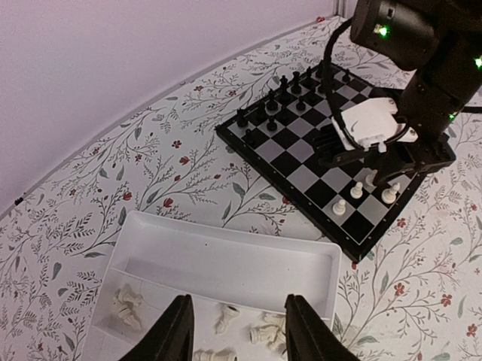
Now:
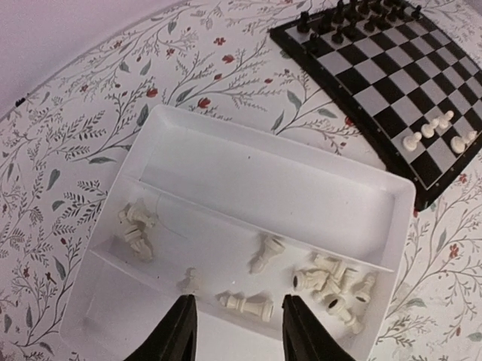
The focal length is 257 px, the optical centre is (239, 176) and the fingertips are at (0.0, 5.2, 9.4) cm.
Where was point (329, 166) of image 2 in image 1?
[268, 243]
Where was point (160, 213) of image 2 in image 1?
[143, 294]
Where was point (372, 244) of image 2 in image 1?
[314, 300]
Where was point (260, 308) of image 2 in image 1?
[225, 359]
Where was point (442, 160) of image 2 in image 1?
[373, 214]
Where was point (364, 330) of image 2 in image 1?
out of view
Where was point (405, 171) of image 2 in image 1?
[337, 233]
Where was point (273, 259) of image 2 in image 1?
[232, 321]
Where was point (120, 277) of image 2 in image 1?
[118, 346]
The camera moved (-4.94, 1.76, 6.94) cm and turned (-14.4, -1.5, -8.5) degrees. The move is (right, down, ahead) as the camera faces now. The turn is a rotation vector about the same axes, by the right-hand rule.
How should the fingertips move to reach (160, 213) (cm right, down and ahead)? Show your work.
Match in image 1: (143, 294)
Lens distortion: too large to triangulate
Depth by eye ≈ 24.5 cm
Right of the camera ≈ -7.7 cm
Down from the camera ≈ 3.6 cm
Offset = (right, down, depth) − fingertips = (-7.7, 3.6, 24.5) − (0.0, 5.2, 9.4) = (-7.7, -1.6, 15.1) cm
Between the fingers? no
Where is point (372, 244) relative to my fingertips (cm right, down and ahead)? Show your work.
Match in image 1: (314, 300)
Lens distortion: too large to triangulate
Depth by eye ≈ 21.4 cm
Right of the camera ≈ 12.5 cm
Down from the camera ≈ 6.4 cm
Offset = (right, down, depth) − fingertips = (12.5, 6.4, 21.4) − (0.0, 5.2, 9.4) = (12.5, 1.2, 12.0) cm
Between the fingers? no
